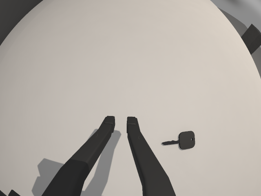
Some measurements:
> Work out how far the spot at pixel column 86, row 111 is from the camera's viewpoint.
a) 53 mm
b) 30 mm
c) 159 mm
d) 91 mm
c)
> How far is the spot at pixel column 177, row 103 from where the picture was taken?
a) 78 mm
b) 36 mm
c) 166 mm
c)
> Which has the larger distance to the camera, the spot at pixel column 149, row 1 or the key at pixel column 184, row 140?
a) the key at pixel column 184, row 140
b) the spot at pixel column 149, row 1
b)
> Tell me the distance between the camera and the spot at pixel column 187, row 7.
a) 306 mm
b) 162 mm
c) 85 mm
a)
